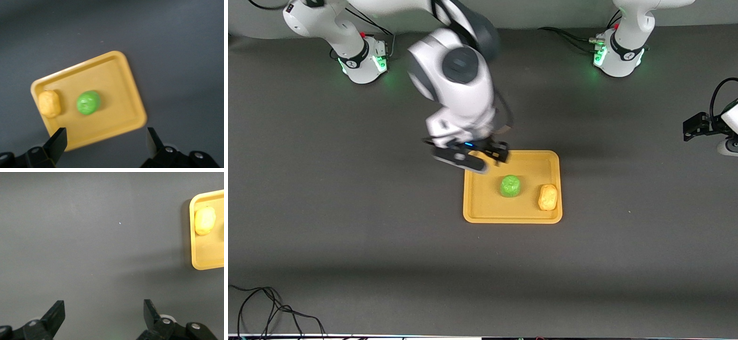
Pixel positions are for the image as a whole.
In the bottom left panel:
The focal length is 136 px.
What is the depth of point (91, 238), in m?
0.509
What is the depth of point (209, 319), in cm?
57.3
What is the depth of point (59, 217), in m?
0.495
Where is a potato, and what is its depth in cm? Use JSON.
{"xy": [204, 220], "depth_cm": 43.8}
